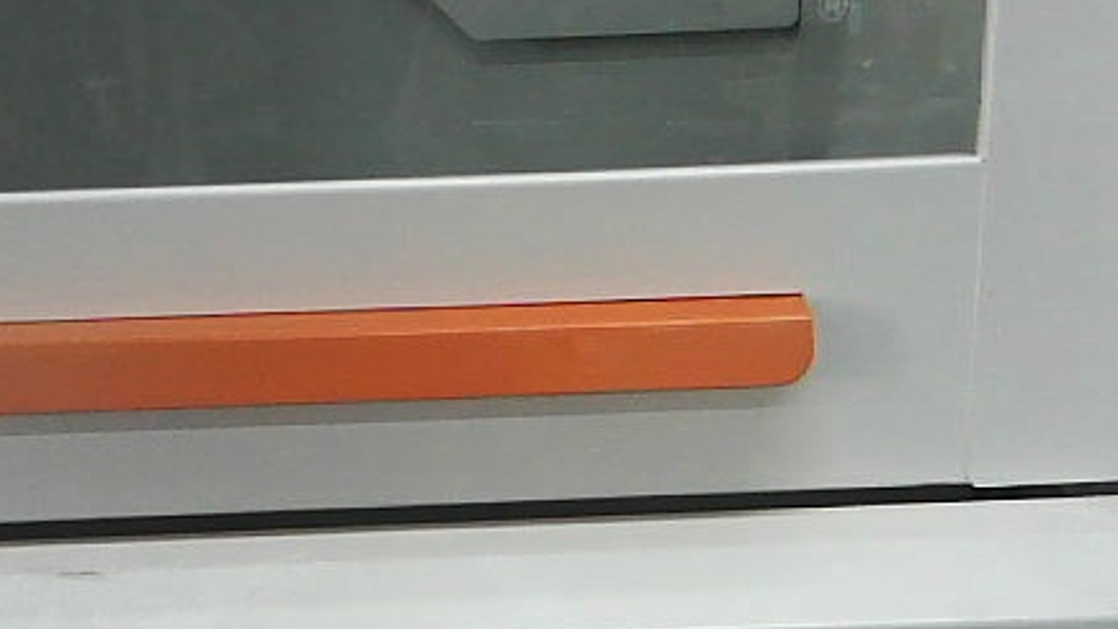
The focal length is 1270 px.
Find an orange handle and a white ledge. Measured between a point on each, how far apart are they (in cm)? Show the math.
Orange handle: at (658, 344), depth ~ 39.1 cm
White ledge: at (1034, 589), depth ~ 40.2 cm
Gap across the image ~ 14.1 cm
Depth gap = 40.2 - 39.1 = 1.1 cm
Distance = sqrt(gap across the image**2 + depth gap**2) = sqrt(14.1**2 + 1.1**2) = 14.1 cm
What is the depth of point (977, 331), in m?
0.415
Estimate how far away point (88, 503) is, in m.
0.421
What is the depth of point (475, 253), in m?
0.396
